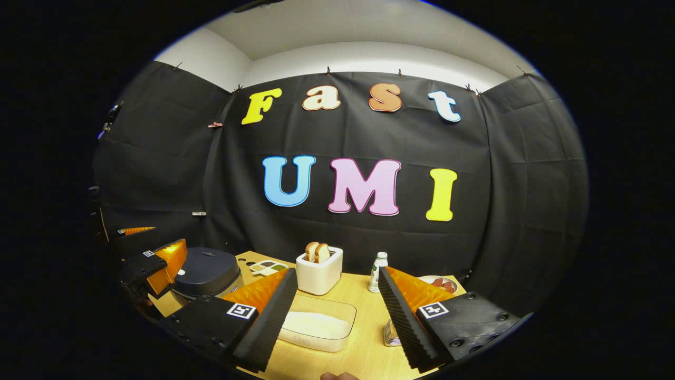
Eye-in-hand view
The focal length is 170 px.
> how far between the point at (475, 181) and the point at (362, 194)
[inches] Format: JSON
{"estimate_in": 27.5}
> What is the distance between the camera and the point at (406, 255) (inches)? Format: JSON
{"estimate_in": 31.2}
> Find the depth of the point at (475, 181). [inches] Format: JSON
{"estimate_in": 29.7}
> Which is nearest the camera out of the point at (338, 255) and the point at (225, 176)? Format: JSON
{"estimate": "point at (338, 255)"}
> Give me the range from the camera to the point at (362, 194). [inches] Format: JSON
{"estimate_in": 33.6}
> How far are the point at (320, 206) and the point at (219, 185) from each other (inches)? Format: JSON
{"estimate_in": 26.5}
